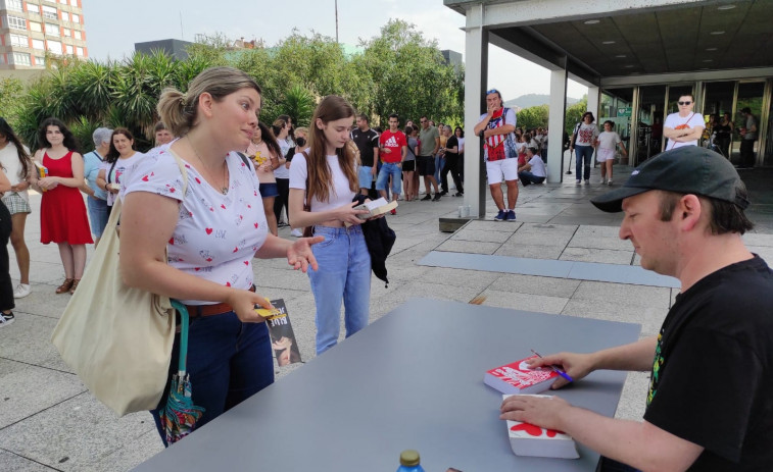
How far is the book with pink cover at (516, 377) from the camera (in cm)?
153.1
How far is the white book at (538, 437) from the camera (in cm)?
121.0
